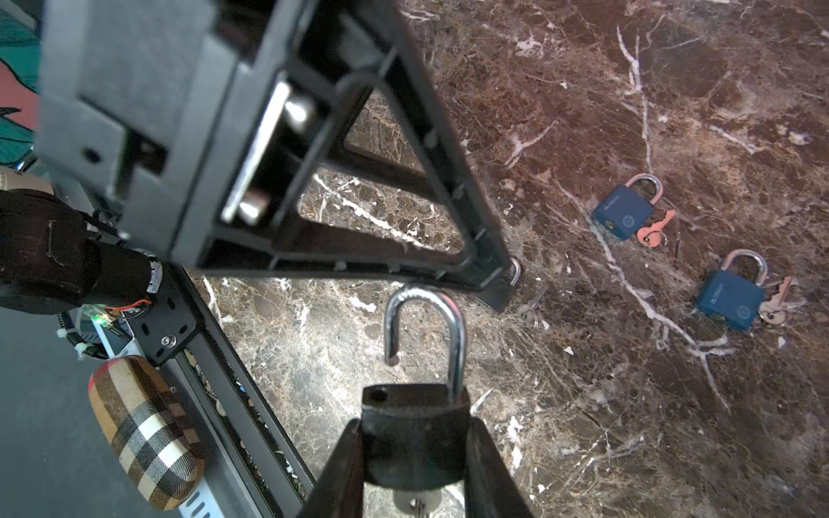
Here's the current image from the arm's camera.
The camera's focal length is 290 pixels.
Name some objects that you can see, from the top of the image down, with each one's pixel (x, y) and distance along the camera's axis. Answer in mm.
1. blue padlock: [623, 212], 267 mm
2. metal key: [652, 236], 268 mm
3. blue padlock: [730, 298], 239 mm
4. metal key: [526, 313], 276 mm
5. plaid fabric case: [150, 434], 273 mm

